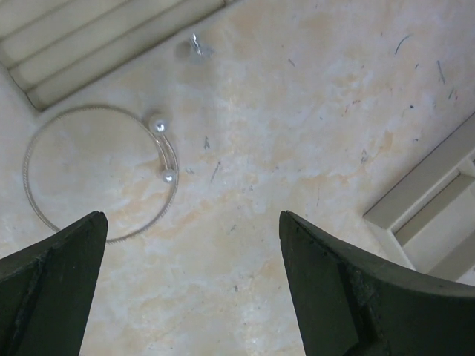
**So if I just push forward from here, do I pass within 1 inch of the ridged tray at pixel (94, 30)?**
no

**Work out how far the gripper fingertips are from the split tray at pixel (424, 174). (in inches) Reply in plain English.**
About 10.6 inches from the split tray at pixel (424, 174).

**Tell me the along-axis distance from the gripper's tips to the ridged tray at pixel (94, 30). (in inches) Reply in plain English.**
Something like 4.4 inches.

